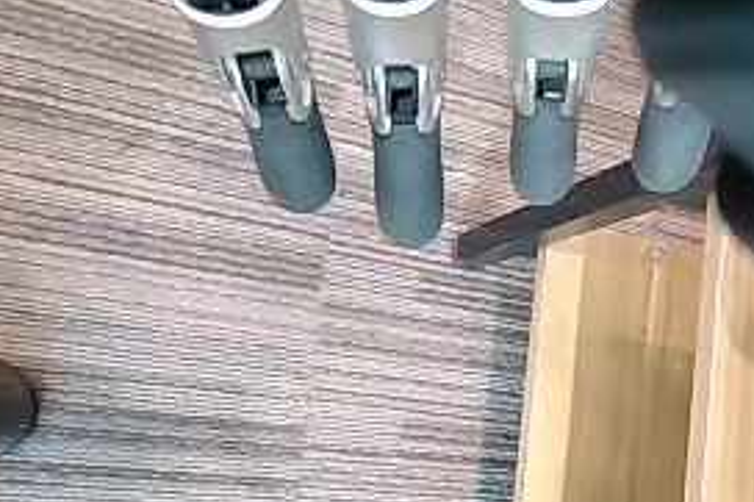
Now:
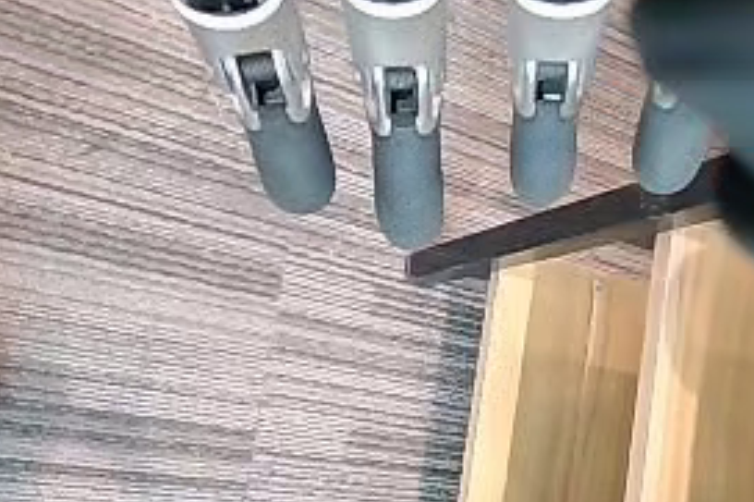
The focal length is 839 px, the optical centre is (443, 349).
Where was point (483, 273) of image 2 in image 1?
[530, 250]
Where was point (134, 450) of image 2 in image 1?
[183, 451]
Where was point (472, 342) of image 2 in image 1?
[524, 325]
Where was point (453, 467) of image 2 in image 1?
[511, 457]
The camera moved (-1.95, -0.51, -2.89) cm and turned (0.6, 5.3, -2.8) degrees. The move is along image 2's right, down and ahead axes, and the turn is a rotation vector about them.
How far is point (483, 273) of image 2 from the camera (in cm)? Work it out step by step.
Match in image 1: (530, 250)
Lens distortion: small
Without the rotation = (530, 250) rotated by (-0.6, -5.3, 2.8) degrees = (457, 262)
Shift in x = 457 - 483 = -26 px
Pixels from centre = 457 - 443 = 14 px
Depth = (focal length * move right - pixels from centre * move ahead) / shift = (839 * (-1.95) - 14 * (-2.89)) / (-26) = (-1636.05 - (-40.46)) / (-26) = -1595.59 / (-26) = 61.4 cm
